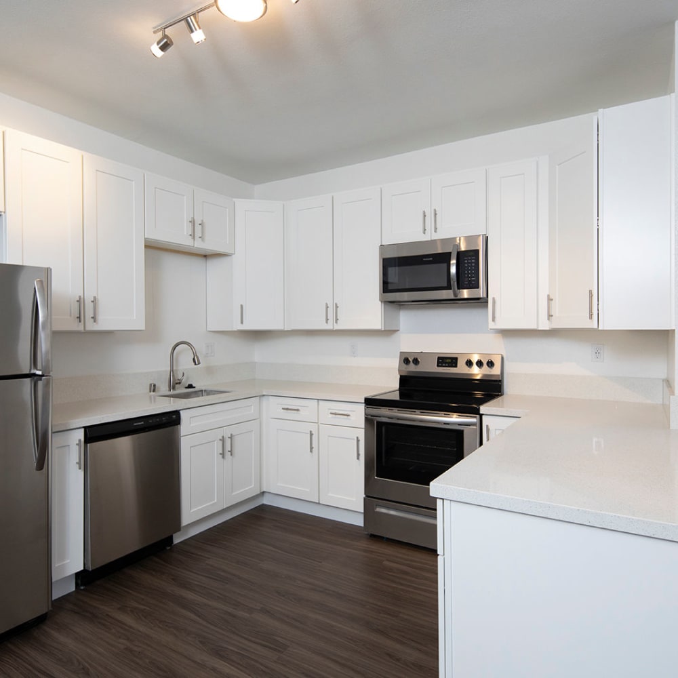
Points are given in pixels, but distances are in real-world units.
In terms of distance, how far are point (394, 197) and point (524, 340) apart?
129 cm

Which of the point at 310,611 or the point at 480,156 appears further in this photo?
the point at 480,156

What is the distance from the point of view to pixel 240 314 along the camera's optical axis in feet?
12.5

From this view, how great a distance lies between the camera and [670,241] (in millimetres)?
1968

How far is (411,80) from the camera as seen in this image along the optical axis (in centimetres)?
251

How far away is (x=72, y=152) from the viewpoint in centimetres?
261

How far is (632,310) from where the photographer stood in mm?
2072

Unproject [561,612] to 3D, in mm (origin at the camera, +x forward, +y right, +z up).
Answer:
(1146, 534, -656)

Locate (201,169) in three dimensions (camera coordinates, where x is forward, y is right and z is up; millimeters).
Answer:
(3865, -1116, 1368)

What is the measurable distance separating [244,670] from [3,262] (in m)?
2.06

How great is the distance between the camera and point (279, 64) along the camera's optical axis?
234cm

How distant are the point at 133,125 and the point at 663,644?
11.5 feet

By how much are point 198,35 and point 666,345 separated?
110 inches

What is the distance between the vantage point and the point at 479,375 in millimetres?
3211

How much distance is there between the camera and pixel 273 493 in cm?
364

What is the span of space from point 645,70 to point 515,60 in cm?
70

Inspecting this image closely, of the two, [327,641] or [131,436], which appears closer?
[327,641]

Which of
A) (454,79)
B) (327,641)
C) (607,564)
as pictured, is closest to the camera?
(607,564)

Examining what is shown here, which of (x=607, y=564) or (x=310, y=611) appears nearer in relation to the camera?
(x=607, y=564)

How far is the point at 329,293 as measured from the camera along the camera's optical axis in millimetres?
3531

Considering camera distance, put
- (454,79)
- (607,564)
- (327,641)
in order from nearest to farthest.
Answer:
1. (607,564)
2. (327,641)
3. (454,79)

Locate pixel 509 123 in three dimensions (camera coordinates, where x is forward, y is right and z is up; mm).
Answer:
(3080, 1099, 1387)

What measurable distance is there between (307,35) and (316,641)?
2.64 m
